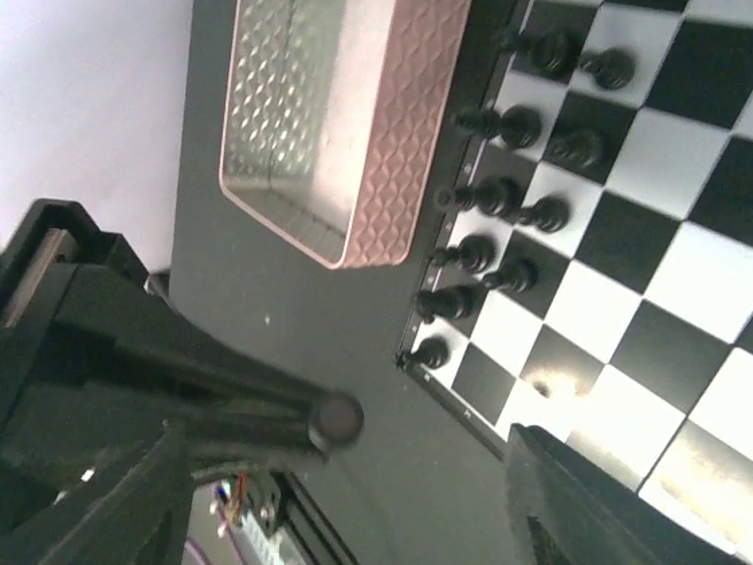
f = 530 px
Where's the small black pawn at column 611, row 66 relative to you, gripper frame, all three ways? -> 0.099 metres to the right / 0.055 metres up / 0.139 metres forward
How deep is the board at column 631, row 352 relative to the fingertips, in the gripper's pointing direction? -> 0.099 metres
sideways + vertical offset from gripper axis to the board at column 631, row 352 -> 0.111 metres to the right / 0.046 metres down
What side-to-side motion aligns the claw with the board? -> 0.111 metres to the right
